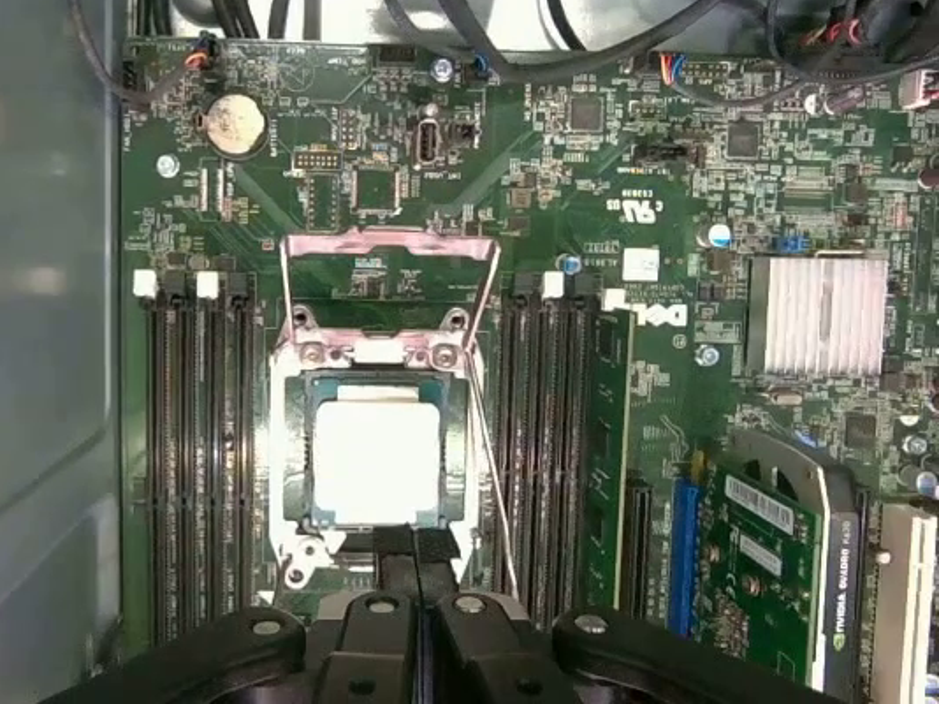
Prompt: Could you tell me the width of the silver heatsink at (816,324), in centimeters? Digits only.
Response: 4.8

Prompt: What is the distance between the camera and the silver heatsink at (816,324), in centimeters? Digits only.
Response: 24.9

